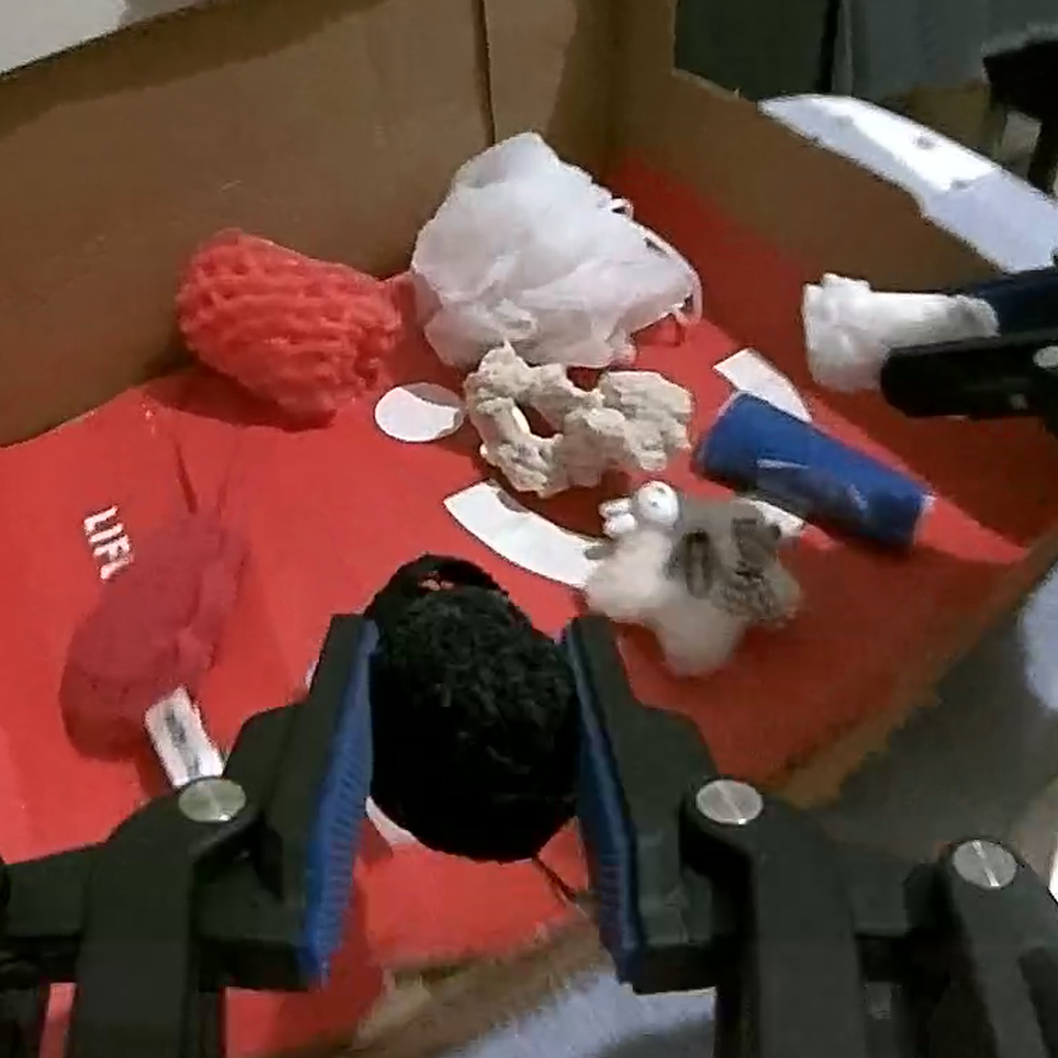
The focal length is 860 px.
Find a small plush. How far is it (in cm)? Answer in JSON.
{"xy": [687, 573], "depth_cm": 23.4}
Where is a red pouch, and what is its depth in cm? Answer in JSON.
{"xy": [156, 644], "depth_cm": 20.8}
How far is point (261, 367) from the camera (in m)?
0.29
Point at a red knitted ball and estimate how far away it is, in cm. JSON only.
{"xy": [283, 322], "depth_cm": 28.0}
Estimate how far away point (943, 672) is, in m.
0.18
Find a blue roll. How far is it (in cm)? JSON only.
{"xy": [815, 466], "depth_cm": 25.4}
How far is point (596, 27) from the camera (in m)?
0.34
